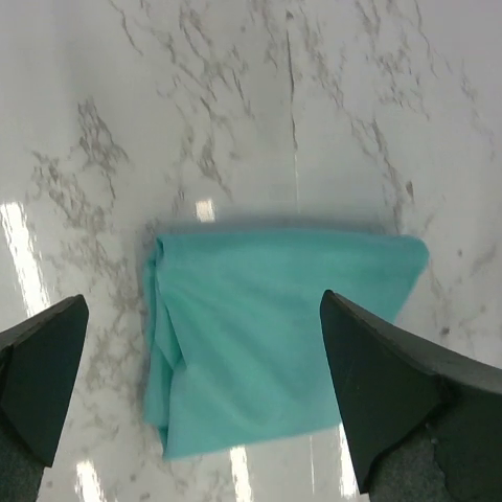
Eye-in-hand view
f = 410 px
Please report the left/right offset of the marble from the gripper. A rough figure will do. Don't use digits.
One hundred seven millimetres to the left
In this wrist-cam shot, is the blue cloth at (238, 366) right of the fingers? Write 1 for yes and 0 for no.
1
